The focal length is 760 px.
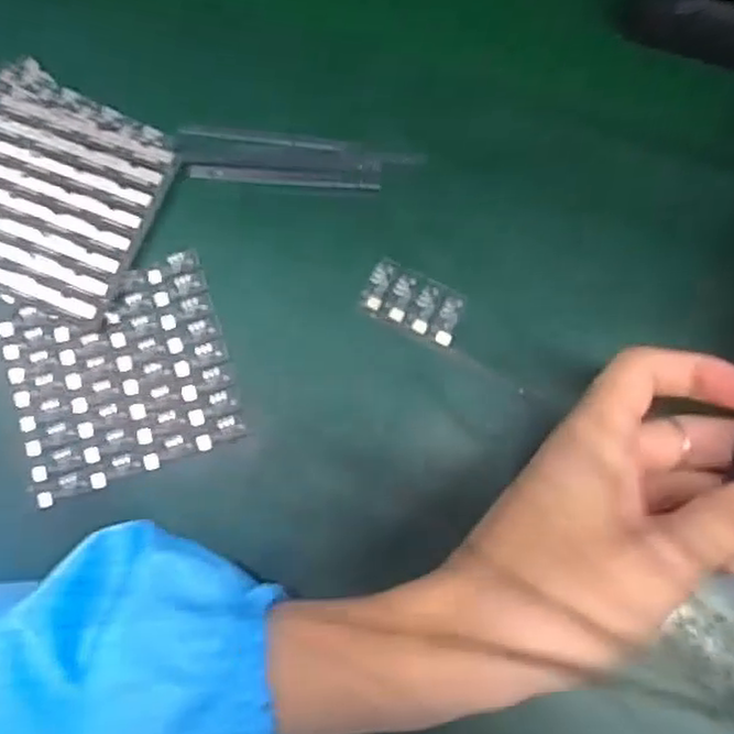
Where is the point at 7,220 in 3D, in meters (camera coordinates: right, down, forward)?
(-0.178, -0.073, 0.372)

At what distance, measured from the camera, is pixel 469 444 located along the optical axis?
32.7cm

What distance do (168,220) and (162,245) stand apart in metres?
0.01

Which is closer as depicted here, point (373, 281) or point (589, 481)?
point (589, 481)

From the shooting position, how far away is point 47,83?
39.1 cm

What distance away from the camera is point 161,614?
0.836ft

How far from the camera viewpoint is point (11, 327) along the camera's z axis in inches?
14.28

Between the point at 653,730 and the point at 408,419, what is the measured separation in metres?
0.16

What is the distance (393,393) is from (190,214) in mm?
133

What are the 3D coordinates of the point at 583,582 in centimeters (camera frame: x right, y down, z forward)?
(6.6, 6.6, 23.7)

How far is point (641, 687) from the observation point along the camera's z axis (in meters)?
0.33

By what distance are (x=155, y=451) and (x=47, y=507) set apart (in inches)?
2.12

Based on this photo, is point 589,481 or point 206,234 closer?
point 589,481

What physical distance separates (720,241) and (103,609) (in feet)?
0.99

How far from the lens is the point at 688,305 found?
0.34 m

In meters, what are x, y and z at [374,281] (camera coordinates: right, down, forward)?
(0.003, -0.041, 0.359)

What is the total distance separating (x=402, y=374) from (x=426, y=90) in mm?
158

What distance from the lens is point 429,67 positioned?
0.40 m

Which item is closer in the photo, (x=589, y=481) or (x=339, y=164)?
(x=589, y=481)

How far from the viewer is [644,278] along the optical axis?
1.141ft

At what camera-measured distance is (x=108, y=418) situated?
0.35m
